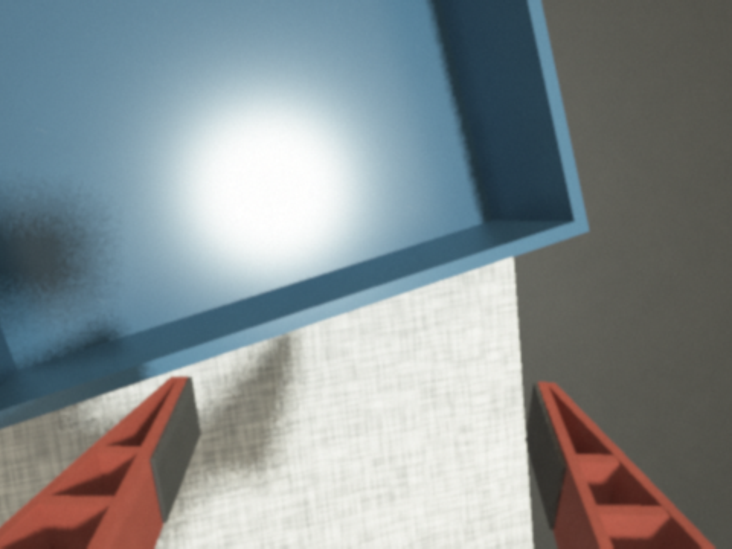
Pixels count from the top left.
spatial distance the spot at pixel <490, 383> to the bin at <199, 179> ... 16 cm
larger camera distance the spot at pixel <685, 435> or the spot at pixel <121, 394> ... the spot at pixel <685, 435>
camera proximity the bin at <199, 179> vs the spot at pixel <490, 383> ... the bin at <199, 179>
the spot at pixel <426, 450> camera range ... 30 cm
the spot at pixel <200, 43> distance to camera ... 25 cm
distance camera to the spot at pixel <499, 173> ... 27 cm
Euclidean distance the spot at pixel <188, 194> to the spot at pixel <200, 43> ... 6 cm
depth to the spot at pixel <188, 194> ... 25 cm
